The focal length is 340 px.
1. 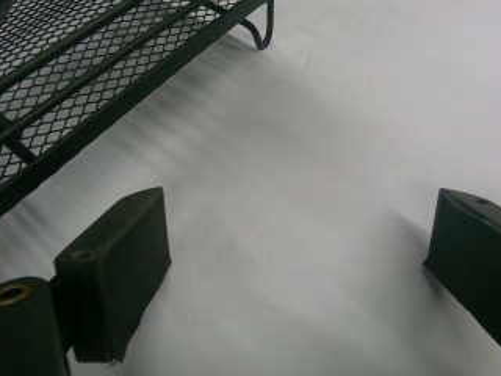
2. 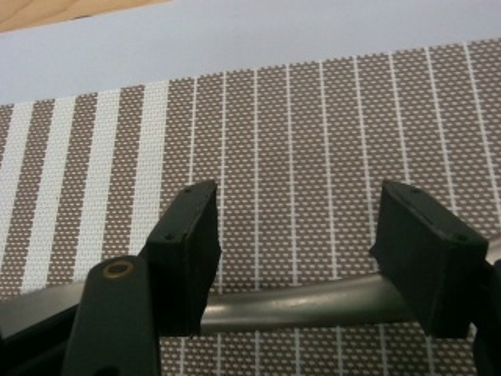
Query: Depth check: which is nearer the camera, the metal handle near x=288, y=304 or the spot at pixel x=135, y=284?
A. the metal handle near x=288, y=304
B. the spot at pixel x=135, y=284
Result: B. the spot at pixel x=135, y=284
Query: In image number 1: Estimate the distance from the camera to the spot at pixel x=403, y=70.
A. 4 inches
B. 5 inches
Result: B. 5 inches
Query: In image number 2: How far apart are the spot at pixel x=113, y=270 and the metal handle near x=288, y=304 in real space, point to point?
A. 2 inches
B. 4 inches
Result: A. 2 inches
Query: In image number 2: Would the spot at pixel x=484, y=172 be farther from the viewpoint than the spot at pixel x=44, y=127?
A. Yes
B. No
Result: B. No
